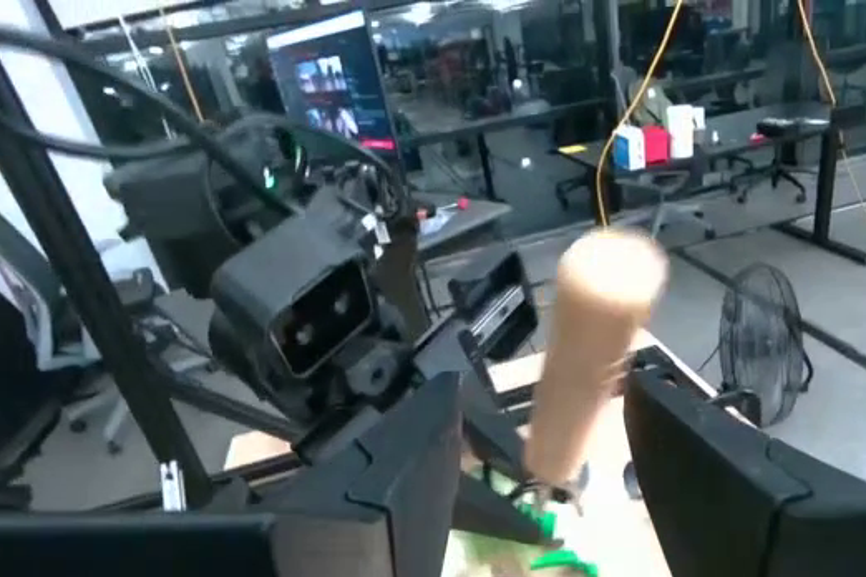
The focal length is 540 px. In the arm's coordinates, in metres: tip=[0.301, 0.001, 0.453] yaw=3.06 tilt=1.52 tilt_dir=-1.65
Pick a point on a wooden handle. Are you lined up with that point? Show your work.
Wooden handle: pixel (588, 358)
Spot straight below the gripper: (552, 388)
Offset right in the image ≈ 0.007 m
Offset up in the image ≈ -0.004 m
Image right, in the arm's axes = (cos(yaw), sin(yaw)) = (cos(3.06), sin(3.06)) = (-0.997, 0.082)
Image up, in the arm's axes = (-sin(yaw), cos(yaw)) = (-0.082, -0.997)
Move = offset right × image right + offset up × image up = 0.007 × (-0.997, 0.082) + (-0.004) × (-0.082, -0.997) = (-0.007, 0.005) m
Target = tip + move = (0.301, 0.001) + (-0.007, 0.005) = (0.294, 0.006) m
Distance to move = √((-0.007)² + 0.005²) = 0.009 m
Lined up (within 0.02 m)? 0.009 < 0.02, so yes
